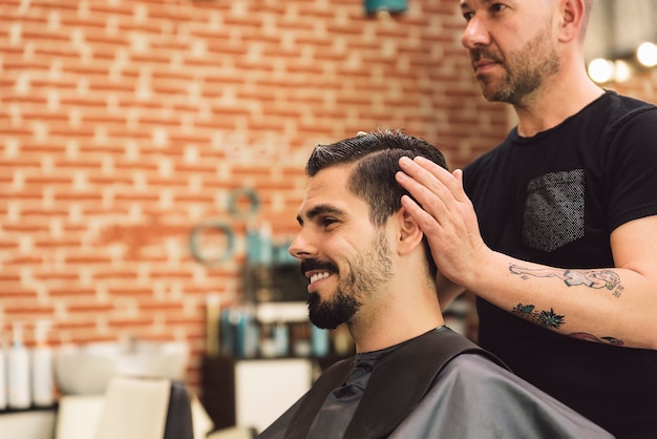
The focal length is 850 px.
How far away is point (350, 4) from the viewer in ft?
19.0

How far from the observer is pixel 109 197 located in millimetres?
5137

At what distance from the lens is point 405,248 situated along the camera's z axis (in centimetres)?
164

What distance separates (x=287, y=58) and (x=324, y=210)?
410 cm

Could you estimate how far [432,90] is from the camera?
5980 mm

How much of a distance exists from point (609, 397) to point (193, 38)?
4330 millimetres

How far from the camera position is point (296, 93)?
564 cm

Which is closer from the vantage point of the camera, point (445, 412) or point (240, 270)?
point (445, 412)

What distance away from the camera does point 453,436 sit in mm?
1401

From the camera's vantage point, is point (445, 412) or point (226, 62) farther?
point (226, 62)

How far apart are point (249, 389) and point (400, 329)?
3344 mm

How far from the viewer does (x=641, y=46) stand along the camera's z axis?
4.78 m

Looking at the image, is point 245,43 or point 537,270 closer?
point 537,270

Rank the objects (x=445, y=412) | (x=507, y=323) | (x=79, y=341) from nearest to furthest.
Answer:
1. (x=445, y=412)
2. (x=507, y=323)
3. (x=79, y=341)

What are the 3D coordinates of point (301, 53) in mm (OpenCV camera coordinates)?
(-179, -1112, 5680)

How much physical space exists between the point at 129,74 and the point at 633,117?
4.13 metres

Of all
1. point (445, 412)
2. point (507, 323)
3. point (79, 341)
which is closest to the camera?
point (445, 412)

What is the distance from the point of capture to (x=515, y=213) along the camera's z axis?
5.82 feet

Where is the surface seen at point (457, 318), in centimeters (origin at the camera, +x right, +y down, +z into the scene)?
(86, 66, 566)

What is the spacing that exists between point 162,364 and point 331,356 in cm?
145

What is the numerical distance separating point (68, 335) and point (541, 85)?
3.97 meters

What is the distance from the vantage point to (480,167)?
198 cm

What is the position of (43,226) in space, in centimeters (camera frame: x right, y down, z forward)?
(-167, 4, 498)
